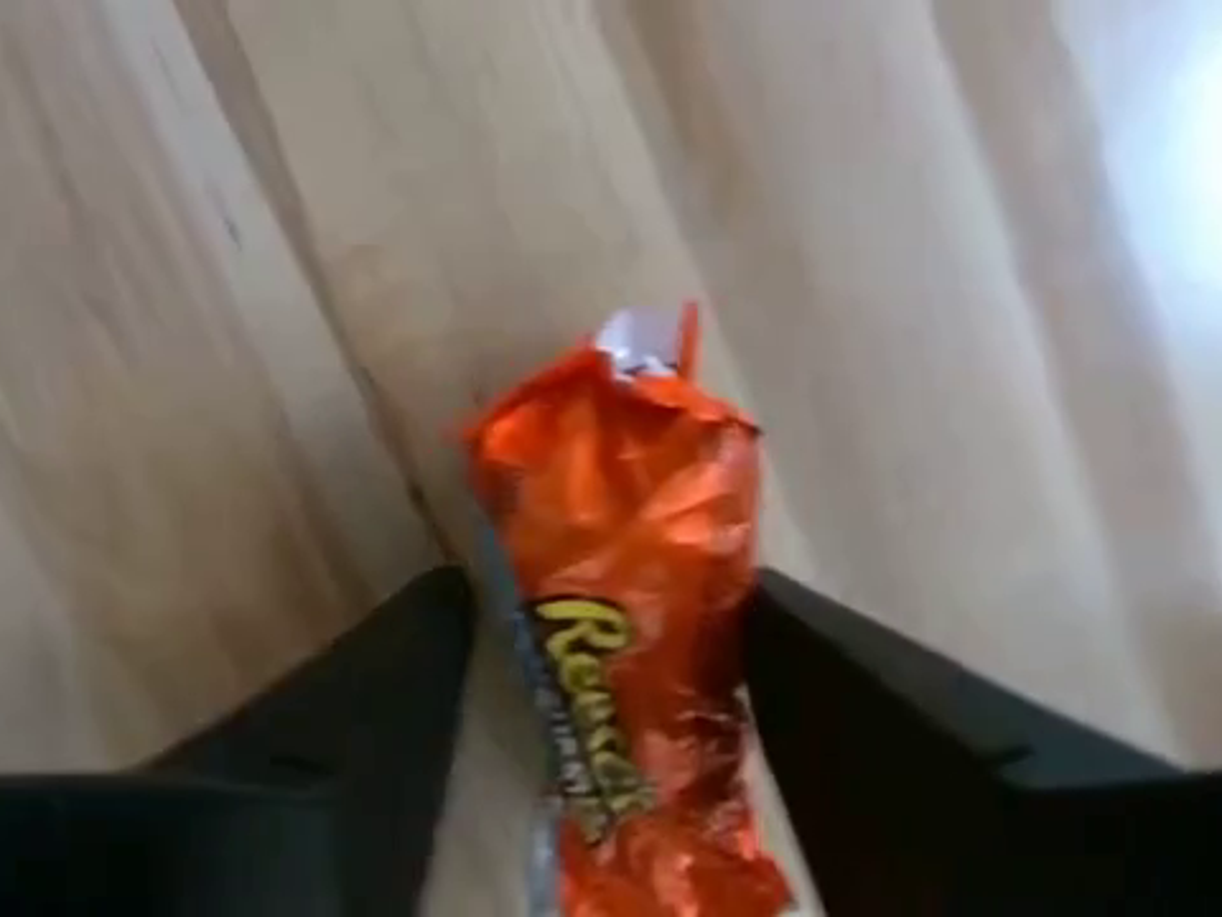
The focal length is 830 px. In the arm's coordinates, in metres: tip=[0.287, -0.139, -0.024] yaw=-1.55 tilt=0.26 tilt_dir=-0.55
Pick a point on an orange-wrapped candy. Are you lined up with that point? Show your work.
Orange-wrapped candy: pixel (619, 587)
Spot straight below the gripper: (611, 602)
Gap right in the image: about -0.006 m
Gap up in the image: about 0.009 m
Image right, in the arm's axes = (cos(yaw), sin(yaw)) = (cos(-1.55), sin(-1.55)) = (0.021, -1.000)
Image up, in the arm's axes = (-sin(yaw), cos(yaw)) = (1.000, 0.021)
Move = gap right * image right + gap up * image up = -0.006 * (0.021, -1.000) + 0.009 * (1.000, 0.021) = (0.009, 0.006) m
Goal = tip + move = (0.287, -0.139) + (0.009, 0.006) = (0.296, -0.133) m
Length of the move = sqrt(0.009^2 + 0.006^2) = 0.011 m
Lined up (within 0.02 m)? 0.011 < 0.02, so yes
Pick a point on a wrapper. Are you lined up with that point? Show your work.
Wrapper: pixel (566, 689)
Spot straight below the gripper: (611, 602)
Gap right in the image: about -0.011 m
Gap up in the image: about -0.001 m
Image right, in the arm's axes = (cos(yaw), sin(yaw)) = (cos(-1.55), sin(-1.55)) = (0.021, -1.000)
Image up, in the arm's axes = (-sin(yaw), cos(yaw)) = (1.000, 0.021)
Move = gap right * image right + gap up * image up = -0.011 * (0.021, -1.000) + (-0.001) * (1.000, 0.021) = (-0.001, 0.011) m
Goal = tip + move = (0.287, -0.139) + (-0.001, 0.011) = (0.286, -0.128) m
Length of the move = sqrt((-0.001)^2 + 0.011^2) = 0.011 m
Lined up (within 0.02 m)? 0.011 < 0.02, so yes
